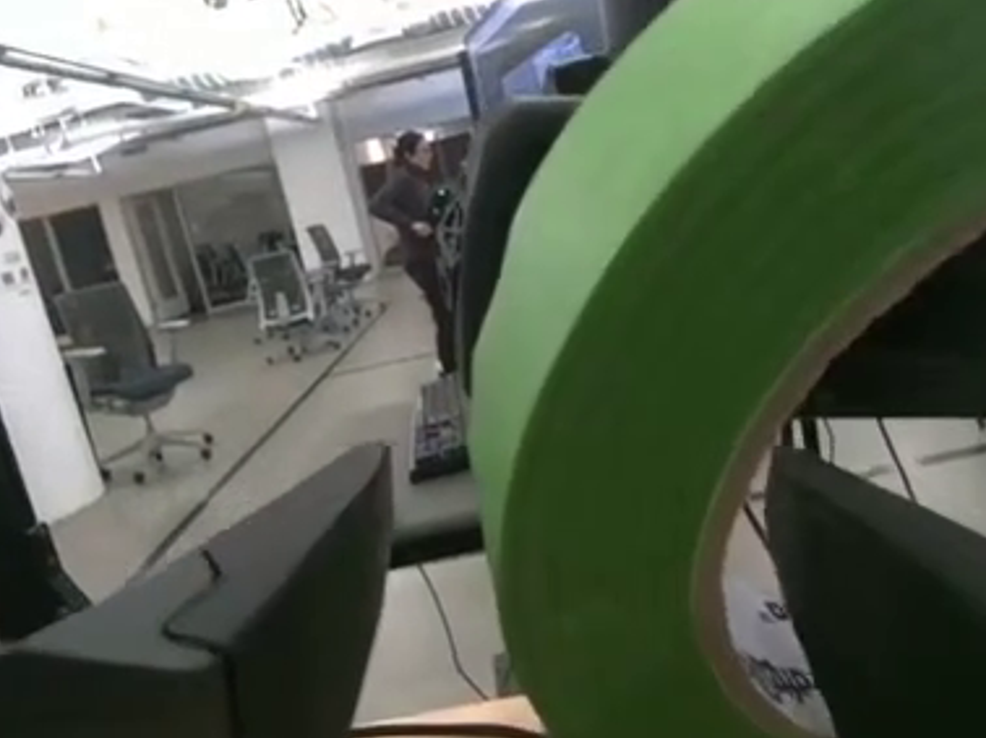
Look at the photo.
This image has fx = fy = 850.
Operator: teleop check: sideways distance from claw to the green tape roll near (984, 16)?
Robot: right: 2.1 centimetres
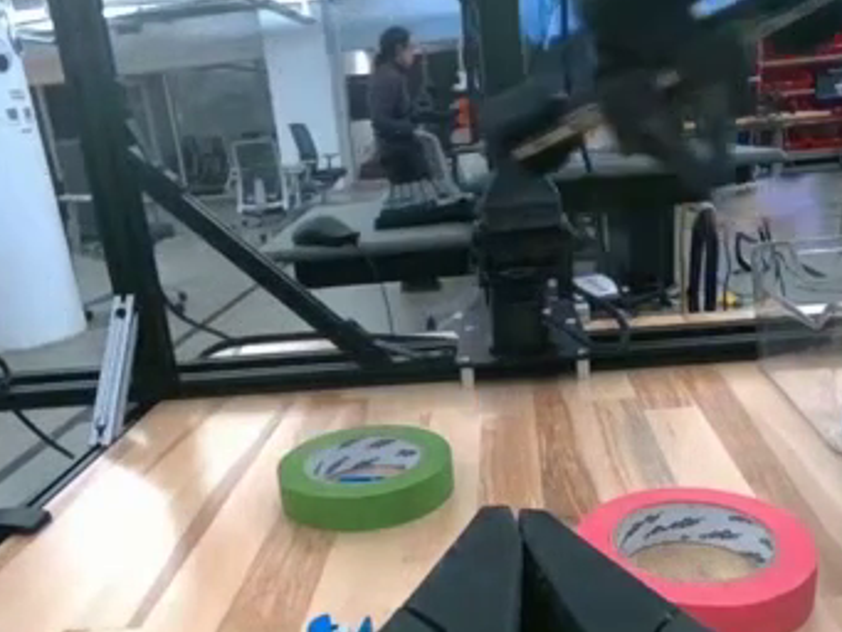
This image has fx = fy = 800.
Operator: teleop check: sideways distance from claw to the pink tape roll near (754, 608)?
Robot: right: 13.0 centimetres
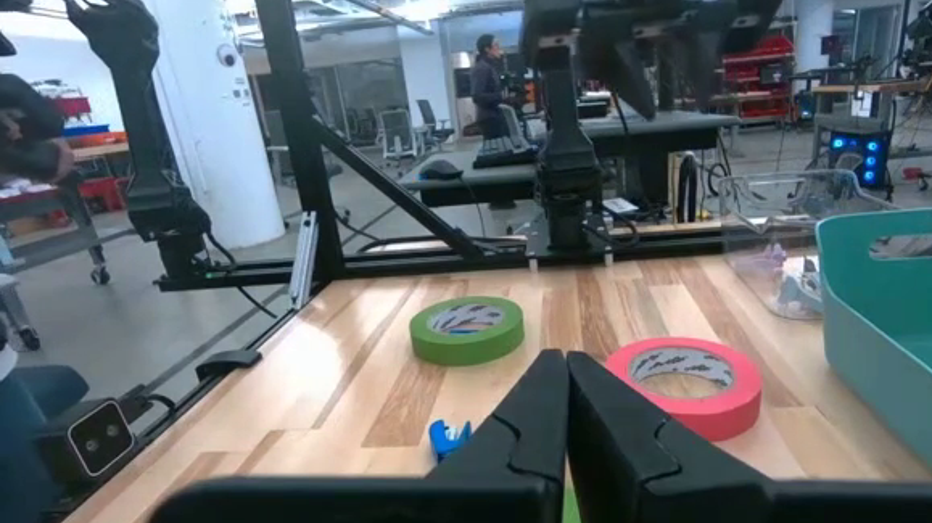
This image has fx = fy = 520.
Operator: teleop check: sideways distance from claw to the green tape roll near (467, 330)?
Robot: left: 6.1 centimetres
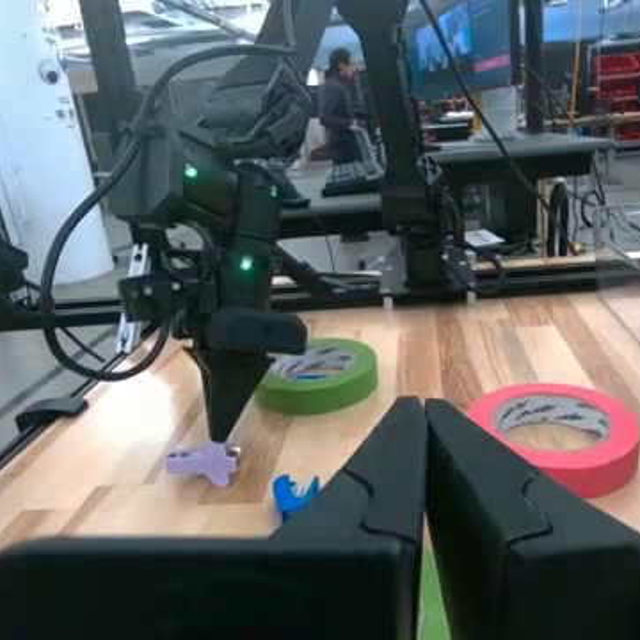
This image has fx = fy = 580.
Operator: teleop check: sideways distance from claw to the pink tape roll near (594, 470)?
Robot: right: 13.0 centimetres
